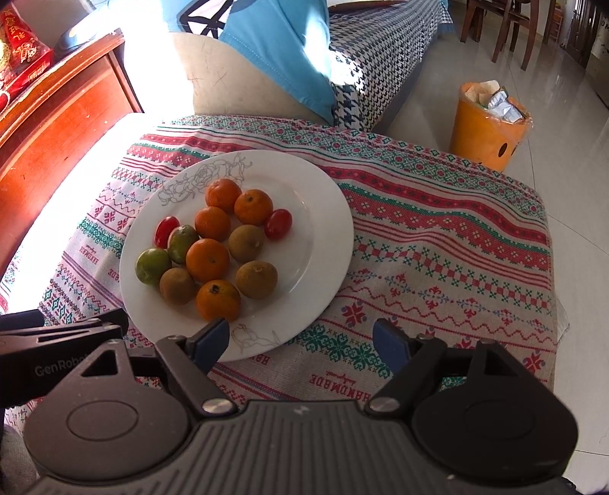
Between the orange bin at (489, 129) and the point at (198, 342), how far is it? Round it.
approx. 0.65 metres
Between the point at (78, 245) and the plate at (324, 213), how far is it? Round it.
approx. 0.27 metres
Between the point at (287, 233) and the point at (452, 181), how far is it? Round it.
approx. 0.17 metres
